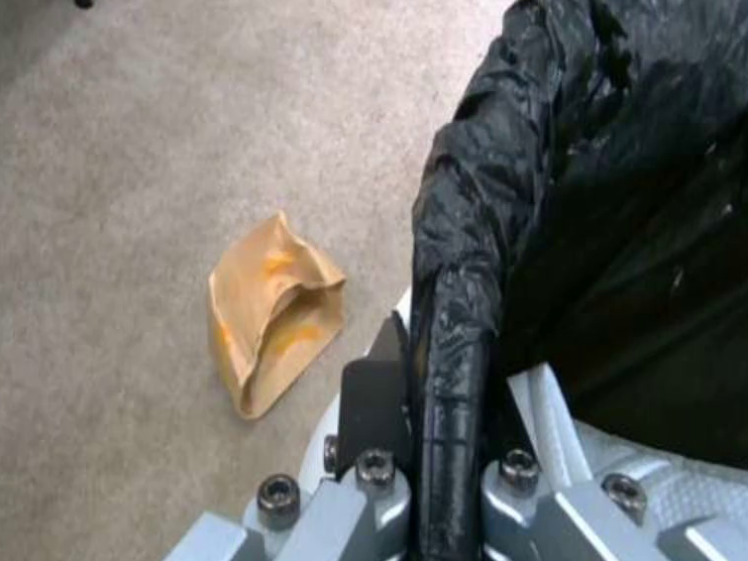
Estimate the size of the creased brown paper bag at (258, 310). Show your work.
True size ~ 13.3 cm
Edges: (215, 266), (309, 361)
Size in pixels = sqrt((309 - 215)**2 + (361 - 266)**2) = 134 px
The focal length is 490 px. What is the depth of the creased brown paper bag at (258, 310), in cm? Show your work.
Distance = focal length * true size / size in pixels = 490 * 13.3 / 134 = 48.6 cm
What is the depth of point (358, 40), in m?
0.852
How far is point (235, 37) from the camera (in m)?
0.781
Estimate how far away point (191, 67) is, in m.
0.724
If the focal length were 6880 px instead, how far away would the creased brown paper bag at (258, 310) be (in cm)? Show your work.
Distance = focal length * true size / size in pixels = 6880 * 13.3 / 134 = 682.9 cm
